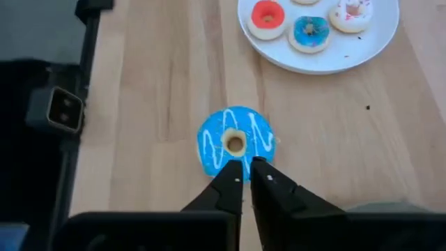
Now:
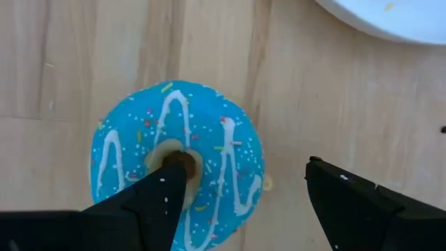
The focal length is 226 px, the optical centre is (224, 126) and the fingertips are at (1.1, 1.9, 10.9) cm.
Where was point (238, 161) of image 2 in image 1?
[259, 127]
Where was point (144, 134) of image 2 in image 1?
[218, 127]
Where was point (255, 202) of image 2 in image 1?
[273, 146]
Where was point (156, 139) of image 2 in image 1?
[223, 128]
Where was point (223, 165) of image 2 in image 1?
[254, 131]
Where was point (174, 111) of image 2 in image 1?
[228, 116]
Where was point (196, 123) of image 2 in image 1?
[238, 118]
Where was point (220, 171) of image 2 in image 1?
[253, 134]
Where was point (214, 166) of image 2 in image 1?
[250, 133]
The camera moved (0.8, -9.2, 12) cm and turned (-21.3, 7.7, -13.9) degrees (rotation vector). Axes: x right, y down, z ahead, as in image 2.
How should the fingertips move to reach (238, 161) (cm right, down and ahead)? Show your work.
Same point in image 1: (259, 127)
Lens distortion: small
With the camera's turn undone = (259, 127) rotated by (21.3, -7.7, 13.9) degrees = (239, 46)
Shift in y = 46 - 161 = -115 px
Pixels from centre = 46 - 126 = -80 px
Depth = (focal length · move down - pixels from centre · move ahead) / shift = (226 · (-9.2) - (-80) · 12) / (-115) = (-2079.2 - (-960)) / (-115) = -1119.2 / (-115) = 9.7 cm
Right of the camera = (x - centre x) · depth / focal length = (238 - 224) · 9.7 / 226 = 0.6 cm
Down from the camera = (y - centre y) · depth / focal length = (161 - 126) · 9.7 / 226 = 1.5 cm
From the fingertips = (right, down, depth) - fingertips = (0.6, 1.5, 9.7) - (1.1, 1.9, 10.9) = (-0.5, -0.4, -1.2) cm
Between the fingers? yes
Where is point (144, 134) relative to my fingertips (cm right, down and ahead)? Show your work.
Same point in image 1: (218, 127)
Lens distortion: small
With the camera's turn undone = (218, 127) rotated by (21.3, -7.7, 13.9) degrees = (196, 34)
Shift in y = 34 - 134 = -100 px
Pixels from centre = 34 - 126 = -92 px
Depth = (focal length · move down - pixels from centre · move ahead) / shift = (226 · (-9.2) - (-92) · 12) / (-100) = (-2079.2 - (-1104)) / (-100) = -975.2 / (-100) = 9.8 cm
Right of the camera = (x - centre x) · depth / focal length = (144 - 224) · 9.8 / 226 = -3.5 cm
Down from the camera = (y - centre y) · depth / focal length = (134 - 126) · 9.8 / 226 = 0.3 cm
From the fingertips = (right, down, depth) - fingertips = (-3.5, 0.3, 9.8) - (1.1, 1.9, 10.9) = (-4.6, -1.6, -1.1) cm
Between the fingers? maybe
